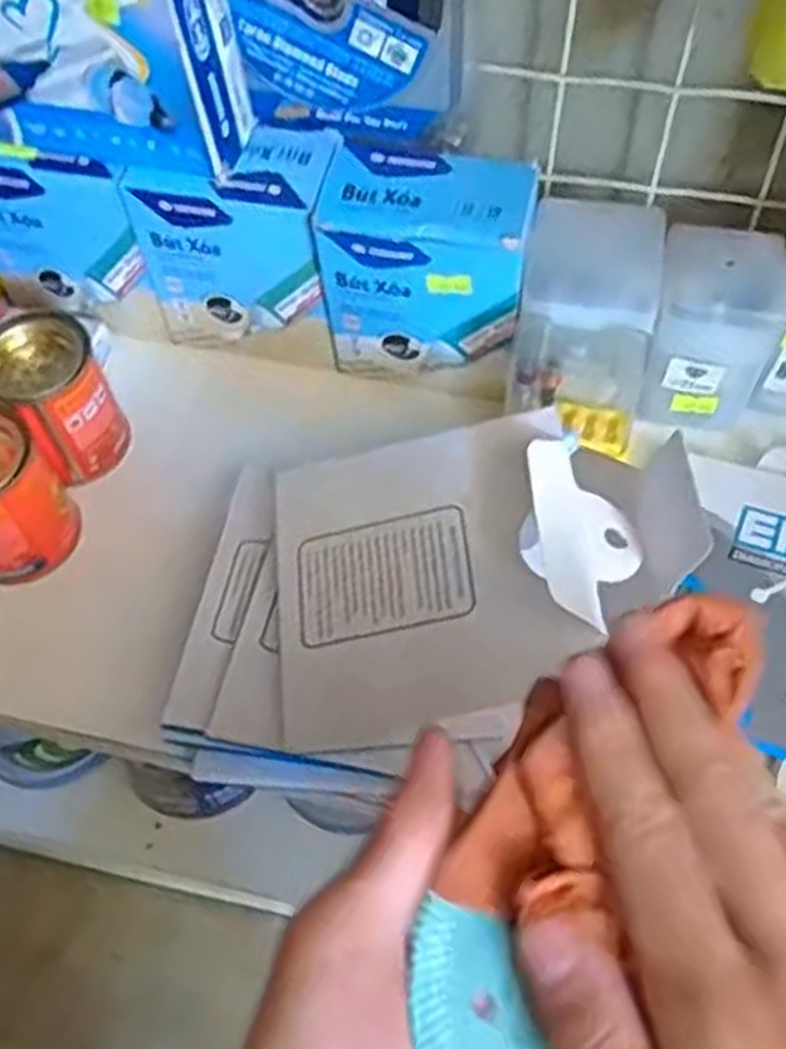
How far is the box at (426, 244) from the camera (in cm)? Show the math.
Edge pixels: (419, 152), (419, 372)
Actual size ≈ 10.7 cm
Size in pixels = 372 - 152 = 220 px
Focal length ≈ 970 px
Depth = focal length × actual size / size in pixels = 970 × 10.7 / 220 = 47.2 cm
